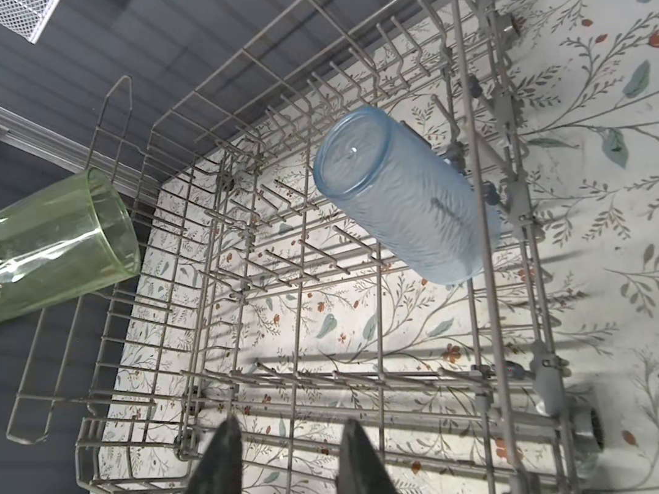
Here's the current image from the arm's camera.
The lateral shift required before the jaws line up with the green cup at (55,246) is 150 millimetres left.
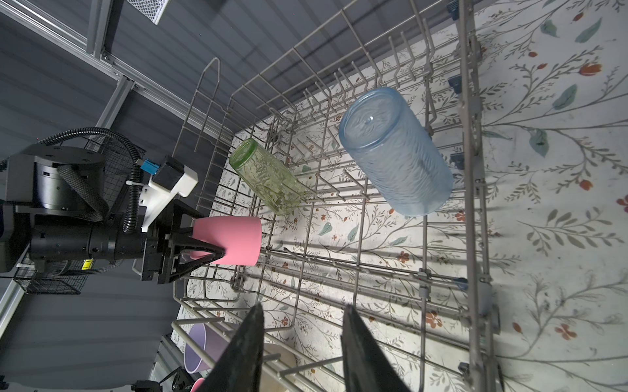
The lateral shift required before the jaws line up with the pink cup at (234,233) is 105 millimetres left.
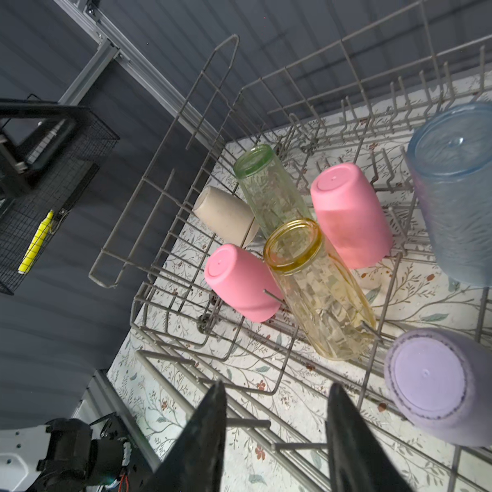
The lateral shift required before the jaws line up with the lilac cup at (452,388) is 103 millimetres right.
